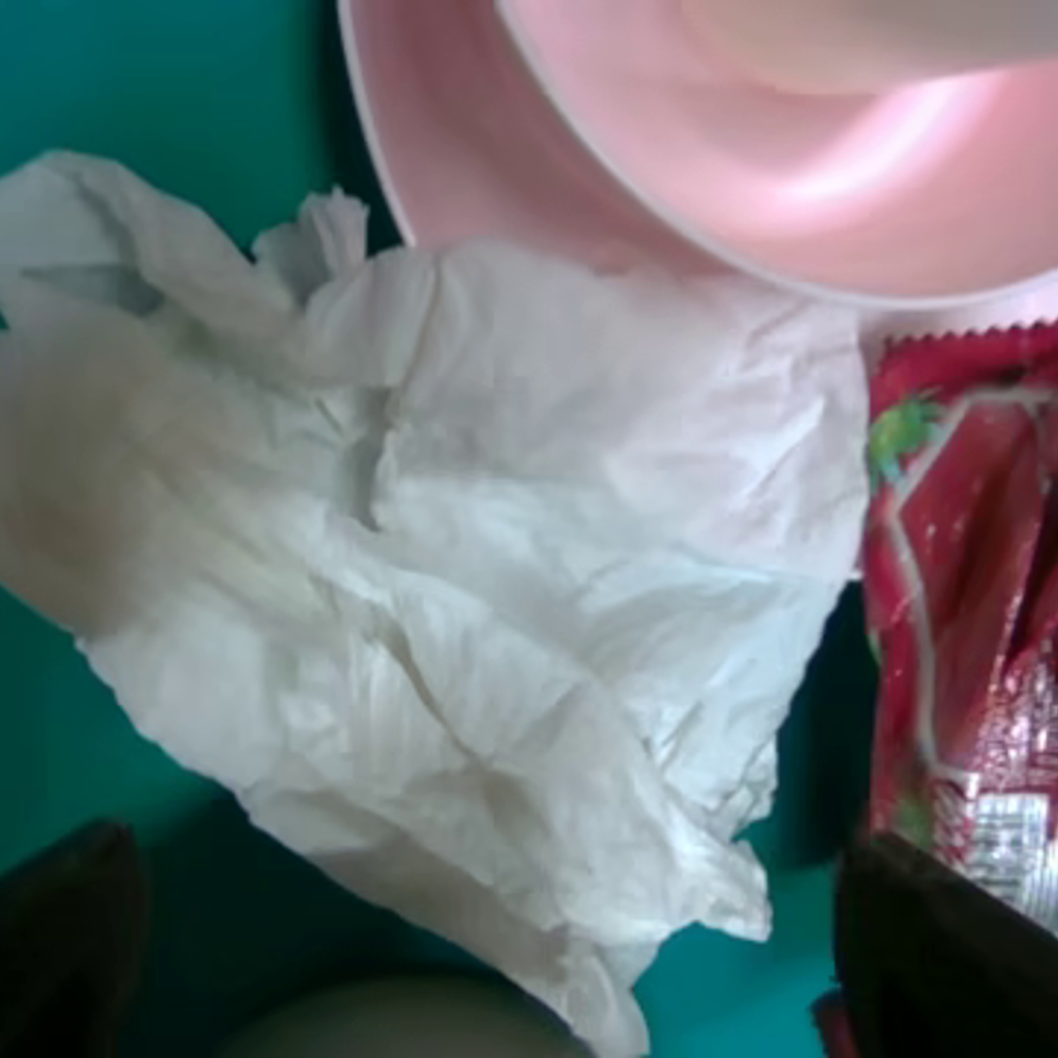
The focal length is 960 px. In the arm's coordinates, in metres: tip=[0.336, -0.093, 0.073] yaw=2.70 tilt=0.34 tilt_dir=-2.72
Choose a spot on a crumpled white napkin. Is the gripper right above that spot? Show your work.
Crumpled white napkin: at (407, 559)
Spot straight below the gripper: (414, 686)
Gap right in the image ≈ -0.001 m
Gap up in the image ≈ 0.019 m
Image right, in the arm's axes = (cos(yaw), sin(yaw)) = (cos(2.70), sin(2.70)) = (-0.904, 0.427)
Image up, in the arm's axes = (-sin(yaw), cos(yaw)) = (-0.427, -0.904)
Move = gap right × image right + gap up × image up = -0.001 × (-0.904, 0.427) + 0.019 × (-0.427, -0.904) = (-0.007, -0.018) m
Target = tip + move = (0.336, -0.093) + (-0.007, -0.018) = (0.329, -0.111) m
Length of the move = √((-0.007)² + (-0.018)²) = 0.019 m
Lined up (within 0.02 m)? 0.019 < 0.02, so yes
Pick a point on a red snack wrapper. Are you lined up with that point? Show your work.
Red snack wrapper: at (991, 589)
Spot straight below the gripper: (414, 686)
Gap right in the image ≈ 0.086 m
Gap up in the image ≈ 0.015 m
Image right, in the arm's axes = (cos(yaw), sin(yaw)) = (cos(2.70), sin(2.70)) = (-0.904, 0.427)
Image up, in the arm's axes = (-sin(yaw), cos(yaw)) = (-0.427, -0.904)
Move = gap right × image right + gap up × image up = 0.086 × (-0.904, 0.427) + 0.015 × (-0.427, -0.904) = (-0.084, 0.023) m
Target = tip + move = (0.336, -0.093) + (-0.084, 0.023) = (0.252, -0.070) m
Length of the move = √((-0.084)² + 0.023²) = 0.087 m
Lined up (within 0.02 m)? 0.087 ≥ 0.02, so no
